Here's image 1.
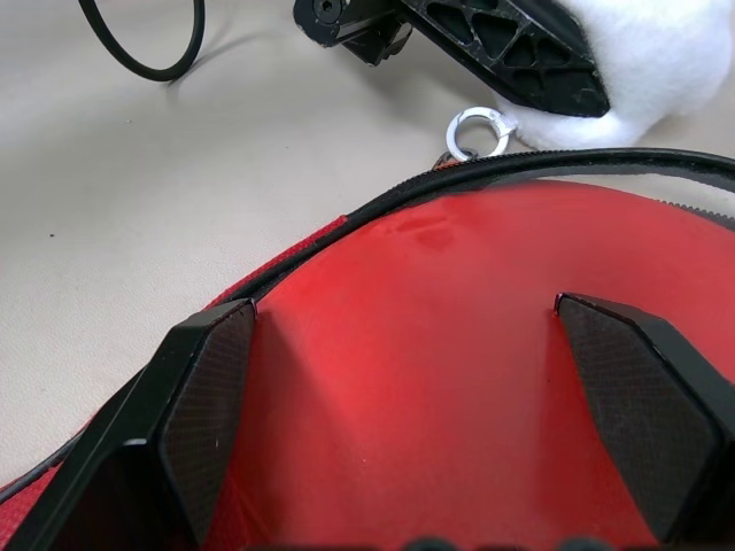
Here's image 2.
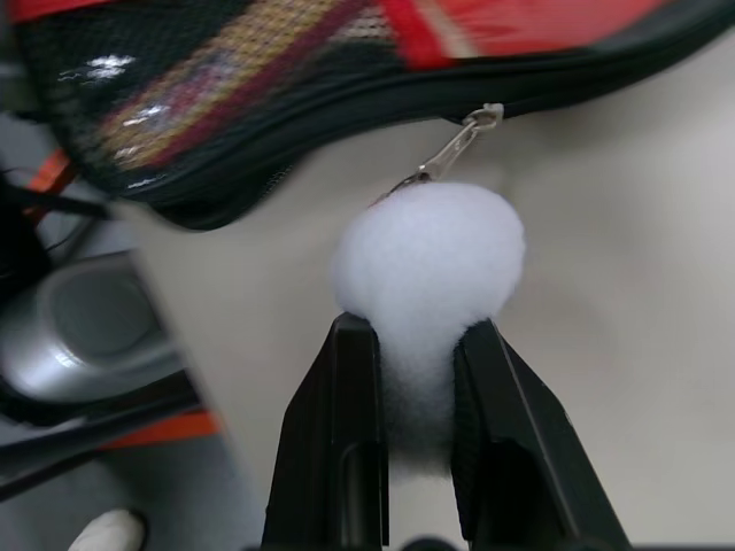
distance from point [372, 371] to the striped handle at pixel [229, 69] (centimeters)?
12.2 cm
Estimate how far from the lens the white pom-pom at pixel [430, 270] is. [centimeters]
7.4 cm
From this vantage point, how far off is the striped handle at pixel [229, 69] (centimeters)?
14.6 cm
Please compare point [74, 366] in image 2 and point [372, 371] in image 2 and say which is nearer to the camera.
point [372, 371] in image 2
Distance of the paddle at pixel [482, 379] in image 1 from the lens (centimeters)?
9.2 cm
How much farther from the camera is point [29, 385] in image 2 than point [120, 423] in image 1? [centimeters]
23.5 cm
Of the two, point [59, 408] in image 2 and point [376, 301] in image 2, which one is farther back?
point [59, 408] in image 2
